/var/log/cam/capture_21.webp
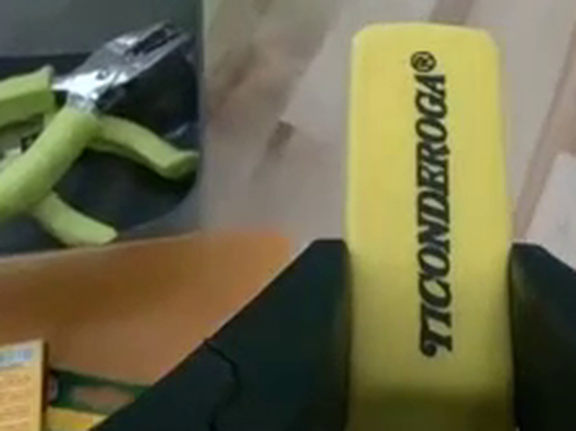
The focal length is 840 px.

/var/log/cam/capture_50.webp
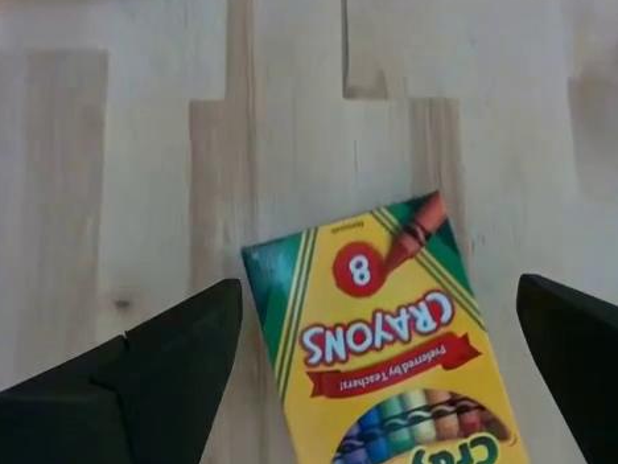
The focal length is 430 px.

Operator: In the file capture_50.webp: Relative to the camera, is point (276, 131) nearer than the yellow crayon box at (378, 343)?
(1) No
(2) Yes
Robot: (1)
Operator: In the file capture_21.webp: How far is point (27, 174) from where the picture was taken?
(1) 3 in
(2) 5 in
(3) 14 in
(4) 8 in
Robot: (3)
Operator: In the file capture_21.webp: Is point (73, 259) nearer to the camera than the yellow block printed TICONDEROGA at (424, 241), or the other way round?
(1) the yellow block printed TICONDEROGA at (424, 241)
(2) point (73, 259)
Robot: (1)
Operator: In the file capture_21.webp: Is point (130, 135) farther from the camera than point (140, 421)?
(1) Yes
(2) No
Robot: (1)
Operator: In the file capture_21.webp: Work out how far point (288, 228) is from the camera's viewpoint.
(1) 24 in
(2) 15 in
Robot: (2)
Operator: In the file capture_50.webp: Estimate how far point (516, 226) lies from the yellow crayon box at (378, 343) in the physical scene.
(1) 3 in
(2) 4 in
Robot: (1)
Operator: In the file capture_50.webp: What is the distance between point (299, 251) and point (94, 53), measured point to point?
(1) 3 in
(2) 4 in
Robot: (2)
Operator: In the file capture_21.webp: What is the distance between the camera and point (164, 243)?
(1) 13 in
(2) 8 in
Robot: (1)
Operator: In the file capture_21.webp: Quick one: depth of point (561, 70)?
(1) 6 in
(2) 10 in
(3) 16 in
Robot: (3)
